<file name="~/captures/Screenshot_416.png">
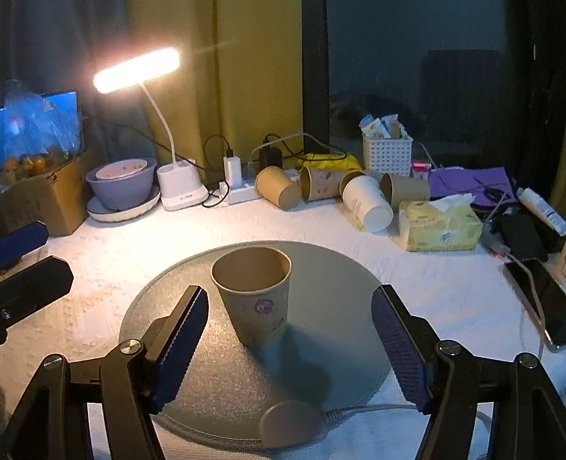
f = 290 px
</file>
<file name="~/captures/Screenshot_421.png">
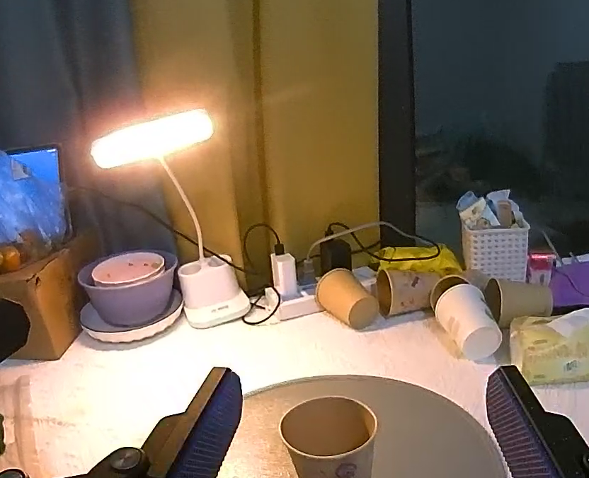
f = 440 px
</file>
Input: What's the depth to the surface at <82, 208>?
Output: around 0.733 meters
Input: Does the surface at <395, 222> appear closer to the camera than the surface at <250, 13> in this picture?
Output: no
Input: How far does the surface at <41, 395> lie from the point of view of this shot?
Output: around 0.485 meters
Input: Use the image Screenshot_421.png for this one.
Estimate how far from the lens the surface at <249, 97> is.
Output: around 0.645 meters
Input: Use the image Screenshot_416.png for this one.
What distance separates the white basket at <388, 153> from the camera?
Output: around 0.566 meters
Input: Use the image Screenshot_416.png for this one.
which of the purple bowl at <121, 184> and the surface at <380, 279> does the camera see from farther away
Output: the purple bowl at <121, 184>
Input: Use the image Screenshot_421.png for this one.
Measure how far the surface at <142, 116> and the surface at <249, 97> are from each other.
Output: around 0.168 meters
